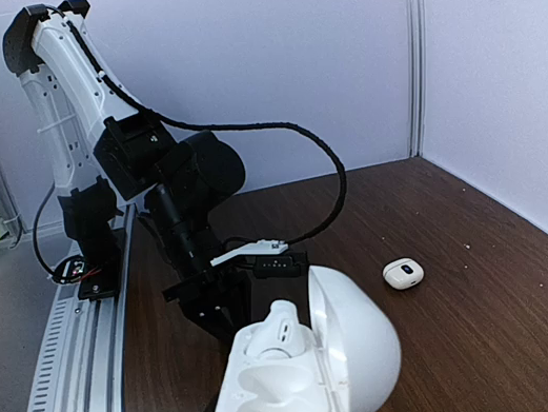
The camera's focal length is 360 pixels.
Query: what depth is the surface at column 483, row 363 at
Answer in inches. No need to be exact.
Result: 13 in.
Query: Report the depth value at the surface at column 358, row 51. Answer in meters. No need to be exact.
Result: 0.76 m.
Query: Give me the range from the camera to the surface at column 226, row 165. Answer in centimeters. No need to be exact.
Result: 34 cm.
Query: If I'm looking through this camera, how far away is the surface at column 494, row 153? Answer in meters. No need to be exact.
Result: 0.64 m.
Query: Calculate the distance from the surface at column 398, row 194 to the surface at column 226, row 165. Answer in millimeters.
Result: 455 mm.
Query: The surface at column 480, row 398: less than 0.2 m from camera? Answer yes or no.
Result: No.
